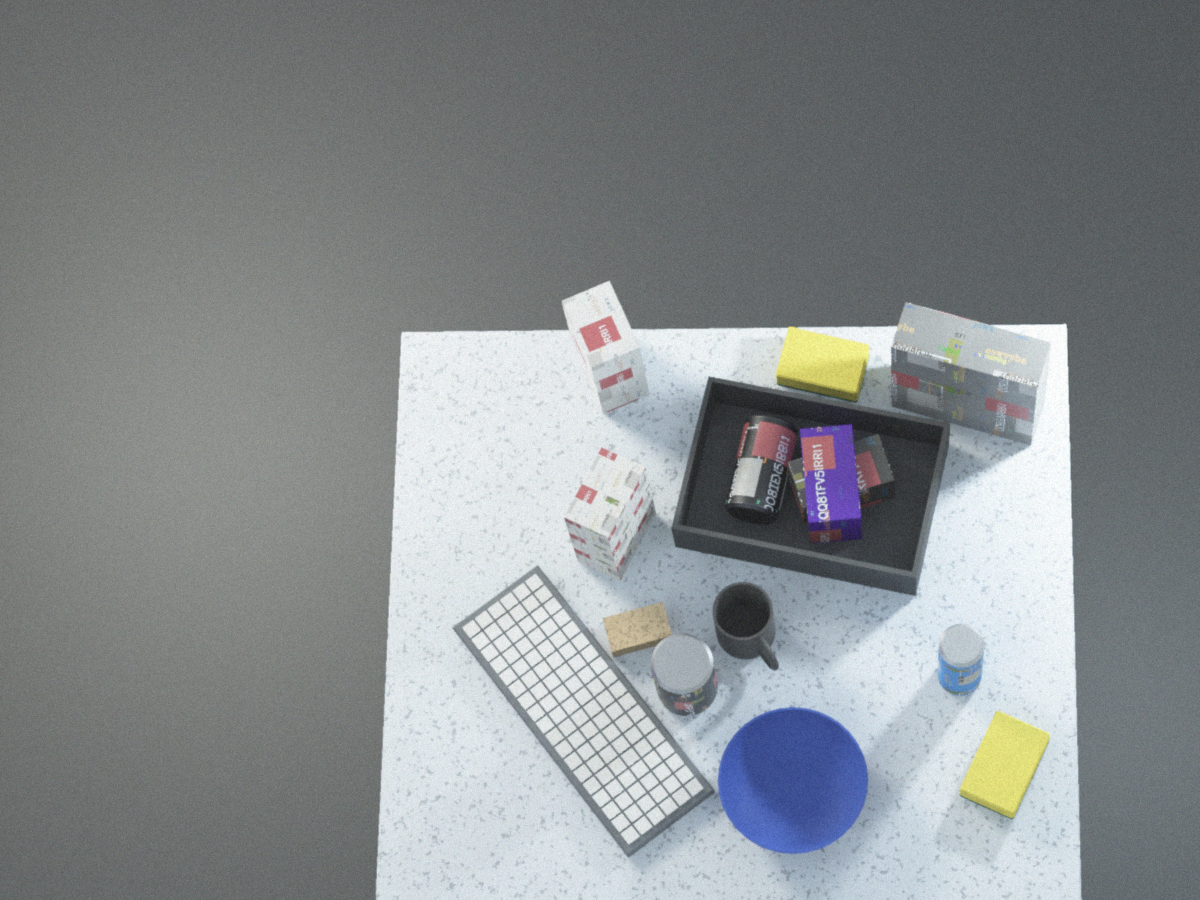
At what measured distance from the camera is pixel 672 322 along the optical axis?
16.435ft

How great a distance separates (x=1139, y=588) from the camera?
4.805 m

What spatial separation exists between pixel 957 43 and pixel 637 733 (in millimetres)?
1629

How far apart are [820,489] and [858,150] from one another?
1.261m

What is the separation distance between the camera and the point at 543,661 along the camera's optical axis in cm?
396.4

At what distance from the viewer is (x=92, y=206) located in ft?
16.934

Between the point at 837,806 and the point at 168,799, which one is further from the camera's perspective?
the point at 168,799

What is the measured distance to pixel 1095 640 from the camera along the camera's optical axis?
15.697 ft

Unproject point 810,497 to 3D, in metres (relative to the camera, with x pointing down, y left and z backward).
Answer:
(0.057, -0.252, -3.931)

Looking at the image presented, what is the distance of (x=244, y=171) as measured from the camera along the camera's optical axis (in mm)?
5158

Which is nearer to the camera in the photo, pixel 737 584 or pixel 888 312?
pixel 737 584

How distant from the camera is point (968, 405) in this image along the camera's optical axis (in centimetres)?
395.9

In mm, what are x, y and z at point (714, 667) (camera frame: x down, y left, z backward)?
(257, -135, -3880)

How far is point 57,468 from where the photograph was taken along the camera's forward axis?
197.58 inches

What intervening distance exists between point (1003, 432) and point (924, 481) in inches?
4.46

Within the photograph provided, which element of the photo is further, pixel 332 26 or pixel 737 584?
pixel 332 26

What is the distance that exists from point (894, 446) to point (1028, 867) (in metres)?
0.546
